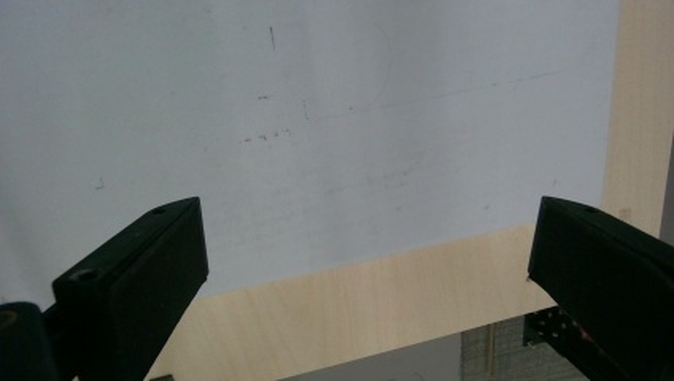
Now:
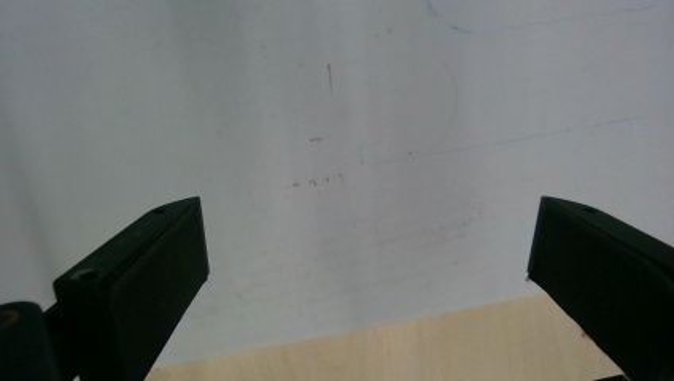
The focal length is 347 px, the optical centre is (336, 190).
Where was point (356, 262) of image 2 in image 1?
[308, 210]
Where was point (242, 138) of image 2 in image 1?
[194, 98]
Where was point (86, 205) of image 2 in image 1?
[51, 163]
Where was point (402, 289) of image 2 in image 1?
[352, 234]
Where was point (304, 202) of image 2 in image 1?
[256, 156]
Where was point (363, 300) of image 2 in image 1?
[316, 245]
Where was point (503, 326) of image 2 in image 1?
[445, 266]
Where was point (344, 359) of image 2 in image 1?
[303, 300]
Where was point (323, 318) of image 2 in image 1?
[281, 262]
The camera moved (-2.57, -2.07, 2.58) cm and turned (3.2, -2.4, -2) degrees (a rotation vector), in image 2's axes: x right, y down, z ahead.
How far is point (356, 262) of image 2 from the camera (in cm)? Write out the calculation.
In image 1: (308, 210)
Lens distortion: small
With the camera's turn undone = (308, 210) rotated by (-3.2, 2.4, 2) degrees = (321, 229)
Shift in x = 321 - 356 = -35 px
Pixels from centre = 321 - 336 = -15 px
Depth = (focal length * move right - pixels from centre * move ahead) / shift = (347 * (-2.57) - (-15) * 2.58) / (-35) = (-891.79 - (-38.7)) / (-35) = -853.09 / (-35) = 24.4 cm
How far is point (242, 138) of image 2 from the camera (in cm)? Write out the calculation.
In image 1: (194, 98)
Lens distortion: small
With the camera's turn undone = (194, 98) rotated by (-3.2, 2.4, 2) degrees = (215, 115)
Shift in x = 215 - 242 = -27 px
Pixels from centre = 215 - 336 = -121 px
Depth = (focal length * move right - pixels from centre * move ahead) / shift = (347 * (-2.57) - (-121) * 2.58) / (-27) = (-891.79 - (-312.18)) / (-27) = -579.61 / (-27) = 21.5 cm
